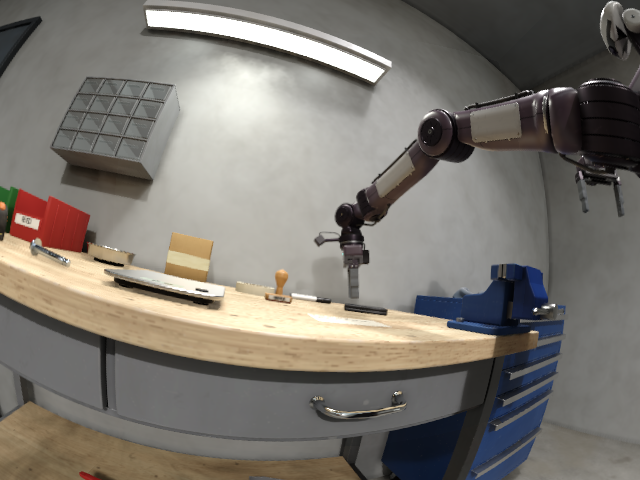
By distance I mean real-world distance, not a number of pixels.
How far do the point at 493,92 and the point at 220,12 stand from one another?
2.111 m

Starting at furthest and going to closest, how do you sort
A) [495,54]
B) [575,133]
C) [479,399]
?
[495,54] > [479,399] > [575,133]

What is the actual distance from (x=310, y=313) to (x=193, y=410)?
267 mm

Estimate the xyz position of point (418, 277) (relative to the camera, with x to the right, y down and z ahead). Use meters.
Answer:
(0.433, 0.165, 1.097)

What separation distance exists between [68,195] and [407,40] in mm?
2026

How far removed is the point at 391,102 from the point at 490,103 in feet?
3.254

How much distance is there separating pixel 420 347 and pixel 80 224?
2.959ft

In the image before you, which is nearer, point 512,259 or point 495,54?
point 512,259

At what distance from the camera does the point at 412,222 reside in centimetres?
111.8

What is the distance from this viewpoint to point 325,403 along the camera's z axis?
28.3cm

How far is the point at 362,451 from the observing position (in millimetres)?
911

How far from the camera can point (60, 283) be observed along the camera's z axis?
166 mm

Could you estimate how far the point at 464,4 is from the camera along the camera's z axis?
4.215 ft

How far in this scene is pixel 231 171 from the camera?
87.6 centimetres

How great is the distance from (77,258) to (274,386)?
20.94 inches

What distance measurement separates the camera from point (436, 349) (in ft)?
0.978

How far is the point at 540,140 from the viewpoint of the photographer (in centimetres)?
24.5

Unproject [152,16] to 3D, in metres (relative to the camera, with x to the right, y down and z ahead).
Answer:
(-0.752, -1.004, 0.704)

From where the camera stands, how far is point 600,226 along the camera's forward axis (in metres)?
1.200

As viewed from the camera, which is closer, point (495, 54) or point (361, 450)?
point (361, 450)

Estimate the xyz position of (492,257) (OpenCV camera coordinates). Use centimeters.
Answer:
(101.0, 10.2, 131.4)

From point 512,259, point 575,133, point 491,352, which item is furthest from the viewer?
point 512,259

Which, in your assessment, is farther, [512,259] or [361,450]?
[512,259]
